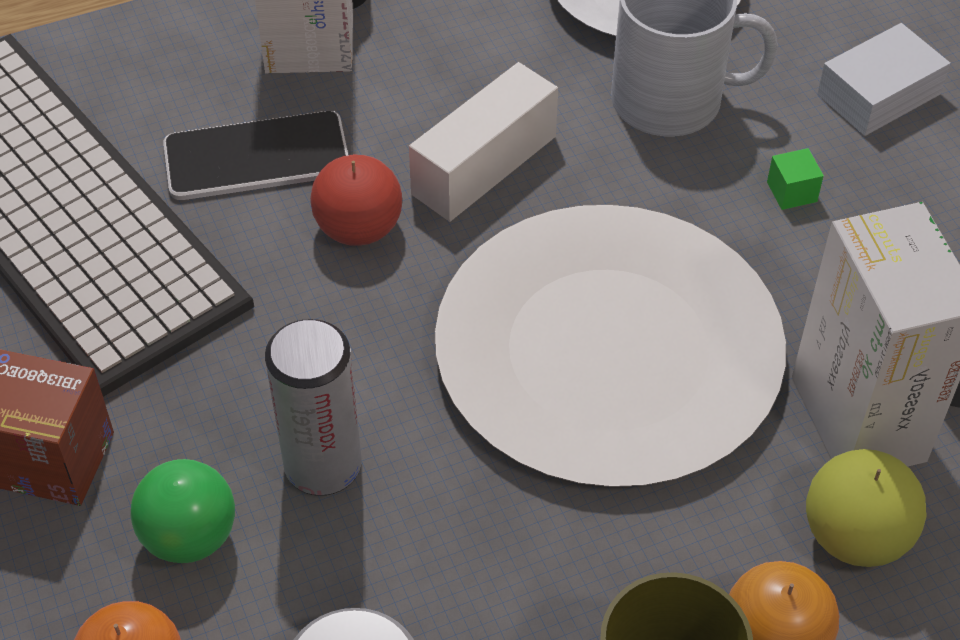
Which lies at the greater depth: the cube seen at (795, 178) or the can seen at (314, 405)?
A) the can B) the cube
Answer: B)
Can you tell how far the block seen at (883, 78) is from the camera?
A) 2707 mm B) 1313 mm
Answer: B)
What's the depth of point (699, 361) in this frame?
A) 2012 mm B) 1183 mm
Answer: B)
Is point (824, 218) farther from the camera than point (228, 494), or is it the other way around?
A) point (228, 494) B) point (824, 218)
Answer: B)
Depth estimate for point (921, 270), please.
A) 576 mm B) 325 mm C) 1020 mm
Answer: C)
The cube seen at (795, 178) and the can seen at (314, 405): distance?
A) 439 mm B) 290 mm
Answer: A)
